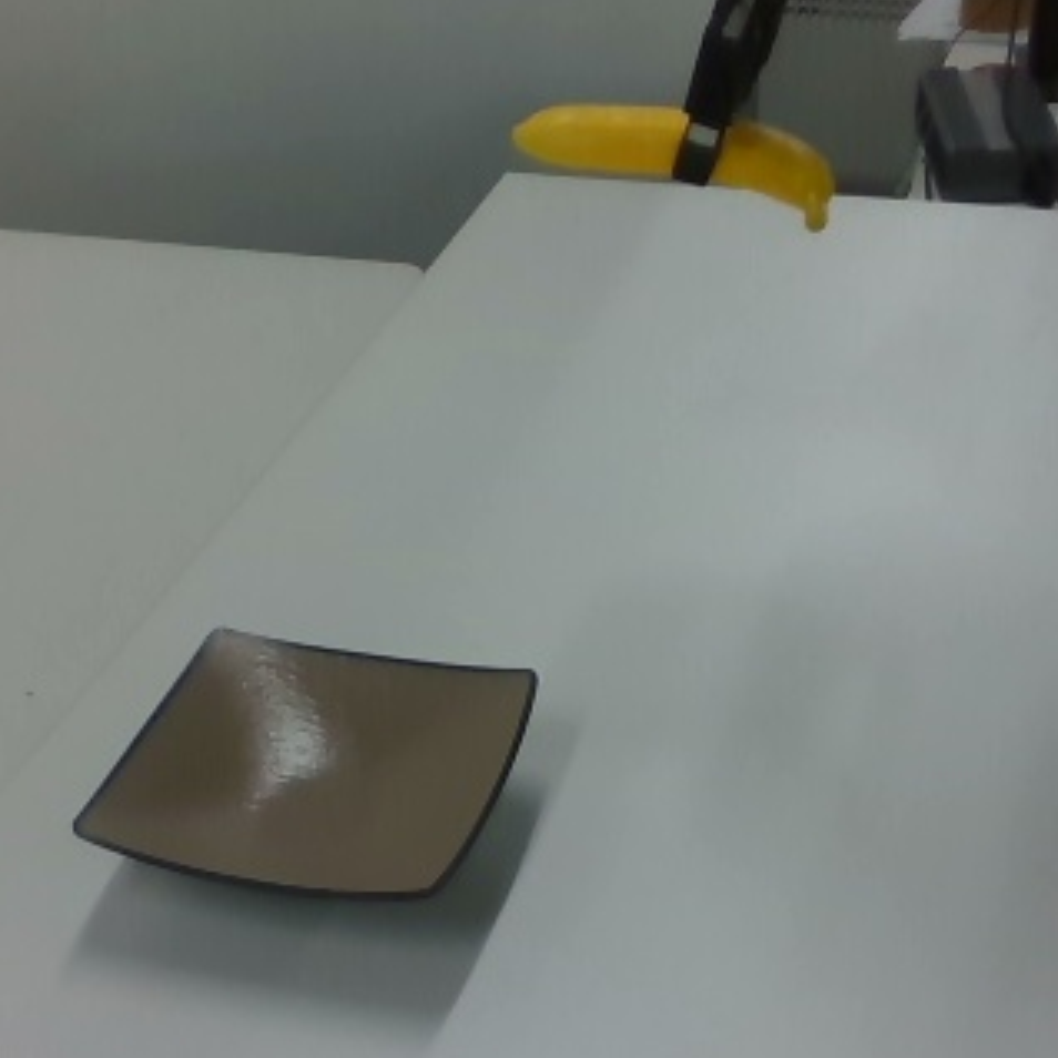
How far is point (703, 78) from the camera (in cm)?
110.9
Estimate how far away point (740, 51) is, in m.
1.086
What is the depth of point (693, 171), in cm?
116.6
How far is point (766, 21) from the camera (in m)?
1.117
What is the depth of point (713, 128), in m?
1.148
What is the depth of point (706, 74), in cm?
110.6
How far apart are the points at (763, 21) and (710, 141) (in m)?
0.070
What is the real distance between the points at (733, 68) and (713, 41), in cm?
1.9
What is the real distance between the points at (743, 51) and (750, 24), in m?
0.028
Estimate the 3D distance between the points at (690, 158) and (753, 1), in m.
0.096
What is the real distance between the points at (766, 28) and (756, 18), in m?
0.022
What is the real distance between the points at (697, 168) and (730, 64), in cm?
7.8
